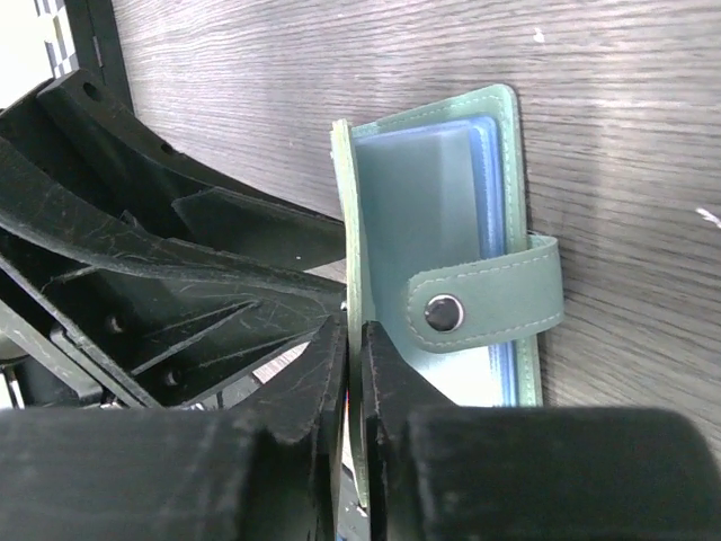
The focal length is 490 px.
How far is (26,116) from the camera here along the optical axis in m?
0.156

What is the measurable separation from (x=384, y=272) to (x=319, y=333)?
0.038 m

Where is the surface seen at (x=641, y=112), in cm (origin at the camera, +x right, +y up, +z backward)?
(6.3, 3.5, -10.8)

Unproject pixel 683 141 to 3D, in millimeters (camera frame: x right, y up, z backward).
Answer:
(69, 28, -103)

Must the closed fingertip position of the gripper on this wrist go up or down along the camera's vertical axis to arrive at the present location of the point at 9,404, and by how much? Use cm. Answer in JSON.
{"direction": "down", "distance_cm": 8.8}

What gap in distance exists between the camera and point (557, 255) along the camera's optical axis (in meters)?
0.130

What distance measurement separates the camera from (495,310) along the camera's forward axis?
12.8cm

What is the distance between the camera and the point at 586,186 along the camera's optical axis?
12.3 cm

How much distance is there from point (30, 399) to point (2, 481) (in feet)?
1.452

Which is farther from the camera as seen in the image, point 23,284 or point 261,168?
point 261,168

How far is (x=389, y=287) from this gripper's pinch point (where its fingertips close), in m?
0.018

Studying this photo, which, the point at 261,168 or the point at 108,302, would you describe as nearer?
the point at 108,302

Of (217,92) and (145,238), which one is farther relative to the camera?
(217,92)

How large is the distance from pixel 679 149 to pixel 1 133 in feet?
0.599

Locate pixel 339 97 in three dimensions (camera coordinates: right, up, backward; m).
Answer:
(-0.008, 0.069, -0.195)

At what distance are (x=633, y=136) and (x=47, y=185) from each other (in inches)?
6.01

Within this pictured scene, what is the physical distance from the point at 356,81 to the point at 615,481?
17.6 centimetres

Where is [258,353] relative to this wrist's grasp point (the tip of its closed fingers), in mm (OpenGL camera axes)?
(-34, -12, -26)

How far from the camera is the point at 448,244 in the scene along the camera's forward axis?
14.8 cm

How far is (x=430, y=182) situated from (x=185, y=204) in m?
0.095

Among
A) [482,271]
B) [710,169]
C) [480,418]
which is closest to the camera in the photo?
[480,418]

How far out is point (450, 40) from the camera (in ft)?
0.476

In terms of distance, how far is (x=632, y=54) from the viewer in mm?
107

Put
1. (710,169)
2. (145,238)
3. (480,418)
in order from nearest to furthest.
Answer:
(480,418) → (710,169) → (145,238)

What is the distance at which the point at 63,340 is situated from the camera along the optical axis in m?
0.151

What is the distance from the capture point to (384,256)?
15.6cm

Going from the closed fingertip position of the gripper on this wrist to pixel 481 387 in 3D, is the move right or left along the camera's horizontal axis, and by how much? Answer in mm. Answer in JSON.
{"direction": "right", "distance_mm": 40}
